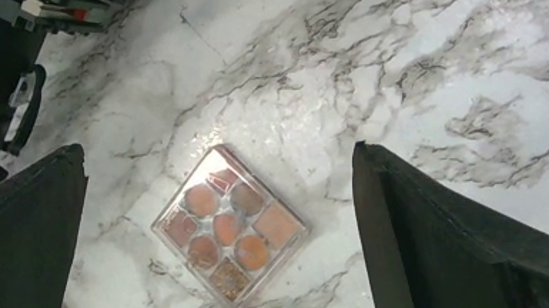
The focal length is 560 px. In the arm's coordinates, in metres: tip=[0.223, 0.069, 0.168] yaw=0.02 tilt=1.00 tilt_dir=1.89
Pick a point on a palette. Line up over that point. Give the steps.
Palette: at (228, 228)
Where the gripper would land: (362, 142)
Gap right in the picture ≈ -0.075 m
Gap up in the picture ≈ -0.048 m
Picture right, in the arm's axes = (cos(yaw), sin(yaw)) = (cos(0.02), sin(0.02)) = (1.000, 0.020)
Picture up, in the arm's axes = (-sin(yaw), cos(yaw)) = (-0.020, 1.000)
Move = gap right × picture right + gap up × picture up = -0.075 × (1.000, 0.020) + (-0.048) × (-0.020, 1.000) = (-0.074, -0.050) m
Goal = tip + move = (0.223, 0.069) + (-0.074, -0.050) = (0.149, 0.019) m
Distance to move = √((-0.074)² + (-0.050)²) = 0.089 m
Lined up to begin with (within 0.02 m)? 0.089 ≥ 0.02, so no
